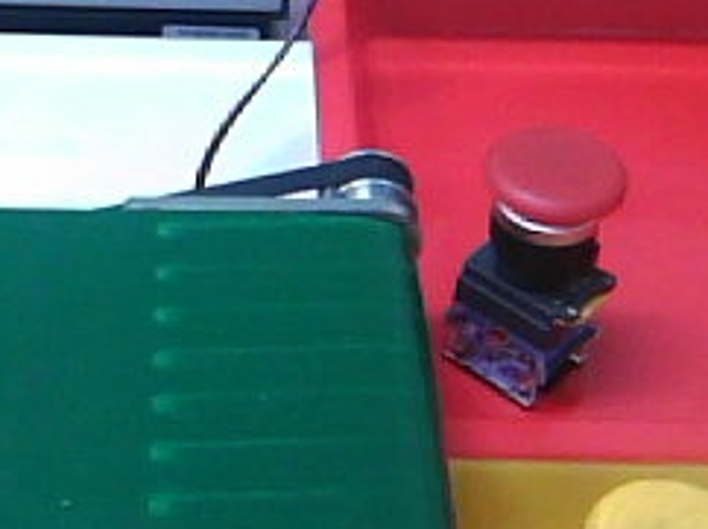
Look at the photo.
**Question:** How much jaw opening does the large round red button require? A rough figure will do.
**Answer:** 35 millimetres

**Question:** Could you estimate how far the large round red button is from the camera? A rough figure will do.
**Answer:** 382 millimetres

